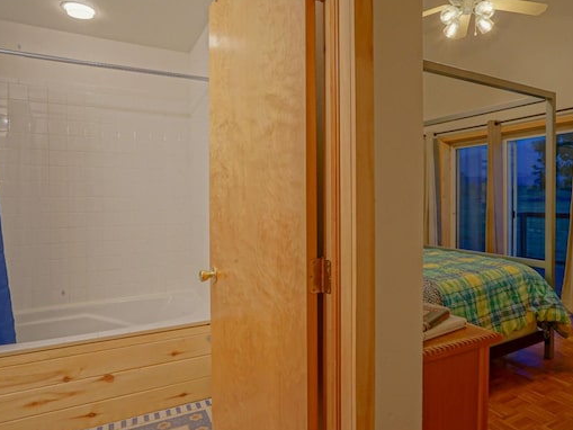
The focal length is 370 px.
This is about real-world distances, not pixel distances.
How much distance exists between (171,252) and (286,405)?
8.12 feet

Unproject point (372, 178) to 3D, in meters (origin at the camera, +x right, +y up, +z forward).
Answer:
(0.18, 0.08, 0.79)

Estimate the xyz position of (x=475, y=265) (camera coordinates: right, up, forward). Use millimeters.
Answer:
(1294, -342, 2457)

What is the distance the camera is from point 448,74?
2.13 meters

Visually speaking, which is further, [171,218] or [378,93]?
[171,218]

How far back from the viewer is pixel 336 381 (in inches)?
33.1

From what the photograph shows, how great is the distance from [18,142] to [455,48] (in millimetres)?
4593

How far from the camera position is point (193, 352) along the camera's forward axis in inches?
83.3

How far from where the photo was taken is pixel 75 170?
295 centimetres

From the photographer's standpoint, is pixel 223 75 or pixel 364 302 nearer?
pixel 364 302

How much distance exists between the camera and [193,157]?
125 inches

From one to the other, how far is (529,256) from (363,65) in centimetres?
444

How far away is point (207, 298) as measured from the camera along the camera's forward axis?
284cm

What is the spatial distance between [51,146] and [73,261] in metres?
0.88

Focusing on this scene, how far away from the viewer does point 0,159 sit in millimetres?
2760

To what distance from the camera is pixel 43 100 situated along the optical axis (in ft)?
9.36

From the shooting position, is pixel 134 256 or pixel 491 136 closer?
pixel 134 256

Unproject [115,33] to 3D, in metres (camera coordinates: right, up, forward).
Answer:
(-1.28, 1.37, 2.86)

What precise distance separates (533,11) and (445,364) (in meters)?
2.74

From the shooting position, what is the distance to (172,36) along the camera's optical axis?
114 inches

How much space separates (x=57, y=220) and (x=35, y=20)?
55.5 inches

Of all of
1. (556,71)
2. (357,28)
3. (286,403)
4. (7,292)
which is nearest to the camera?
(357,28)

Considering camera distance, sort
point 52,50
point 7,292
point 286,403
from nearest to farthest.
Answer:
point 286,403
point 7,292
point 52,50
